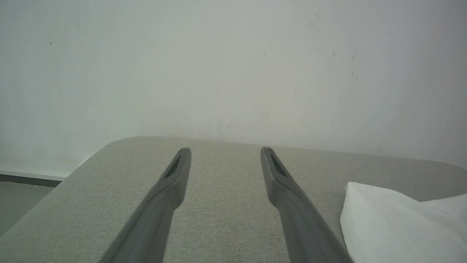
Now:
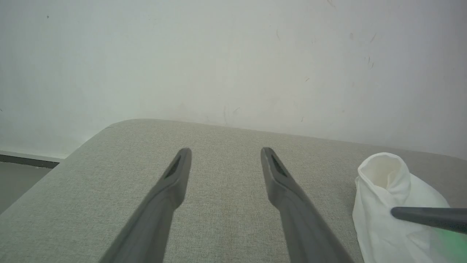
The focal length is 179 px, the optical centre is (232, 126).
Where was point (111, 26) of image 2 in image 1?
[110, 51]
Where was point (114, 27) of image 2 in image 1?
[113, 51]
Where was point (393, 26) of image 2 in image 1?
[372, 42]
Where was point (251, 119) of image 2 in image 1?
[245, 132]
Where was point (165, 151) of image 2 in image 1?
[162, 168]
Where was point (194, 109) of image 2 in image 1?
[190, 125]
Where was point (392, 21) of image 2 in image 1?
[371, 38]
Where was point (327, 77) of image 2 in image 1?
[315, 91]
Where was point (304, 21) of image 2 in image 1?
[290, 41]
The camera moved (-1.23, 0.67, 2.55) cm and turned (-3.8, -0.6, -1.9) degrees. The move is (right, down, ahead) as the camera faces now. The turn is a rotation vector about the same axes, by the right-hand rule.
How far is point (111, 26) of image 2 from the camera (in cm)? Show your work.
Same point in image 1: (110, 51)
Lens distortion: small
Without the rotation = (110, 51) rotated by (3.8, 0.6, 1.9) degrees = (112, 33)
Disparity in y = 33 − 26 = 7 px, too small to triangulate
Depth ≈ 47.9 cm
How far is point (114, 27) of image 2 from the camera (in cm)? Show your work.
Same point in image 1: (113, 51)
Lens distortion: small
Without the rotation = (113, 51) rotated by (3.8, 0.6, 1.9) degrees = (115, 33)
Disparity in y = 33 − 27 = 6 px, too small to triangulate
Depth ≈ 48.0 cm
